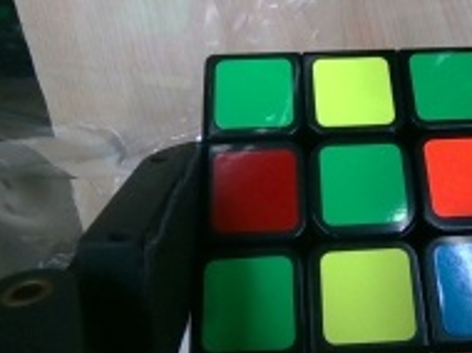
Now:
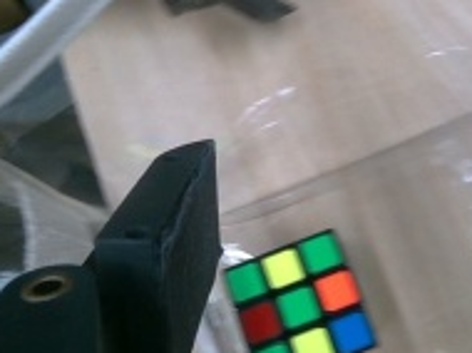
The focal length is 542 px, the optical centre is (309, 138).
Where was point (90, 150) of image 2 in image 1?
[21, 10]
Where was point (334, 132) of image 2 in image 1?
[366, 29]
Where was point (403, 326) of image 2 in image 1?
hidden
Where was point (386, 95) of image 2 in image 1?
out of view
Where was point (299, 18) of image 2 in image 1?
out of view
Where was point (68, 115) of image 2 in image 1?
out of view
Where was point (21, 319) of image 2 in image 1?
on the gripper
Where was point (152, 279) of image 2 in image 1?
on the gripper
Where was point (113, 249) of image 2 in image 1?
on the gripper
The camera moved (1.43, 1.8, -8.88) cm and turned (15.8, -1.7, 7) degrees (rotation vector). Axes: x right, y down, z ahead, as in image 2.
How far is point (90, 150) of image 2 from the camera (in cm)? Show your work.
In image 1: (21, 10)
Lens distortion: small
With the camera's turn undone = (21, 10) rotated by (-15.8, 1.7, -7) degrees = (42, 196)
Shift in x = 42 - 90 = -48 px
Pixels from centre = 42 - 309 = -267 px
Depth = (focal length * move right - pixels from centre * move ahead) / shift = (542 * 1.43 - (-267) * (-8.88)) / (-48) = (775.06 - 2370.96) / (-48) = -1595.9 / (-48) = 33.2 cm
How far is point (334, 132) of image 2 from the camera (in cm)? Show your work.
In image 1: (366, 29)
Lens distortion: small
With the camera's turn undone = (366, 29) rotated by (-15.8, 1.7, -7) degrees = (377, 173)
Shift in x = 377 - 334 = 43 px
Pixels from centre = 377 - 309 = 68 px
Depth = (focal length * move right - pixels from centre * move ahead) / shift = (542 * 1.43 - 68 * (-8.88)) / 43 = (775.06 - (-603.84)) / 43 = 1378.9 / 43 = 32.1 cm
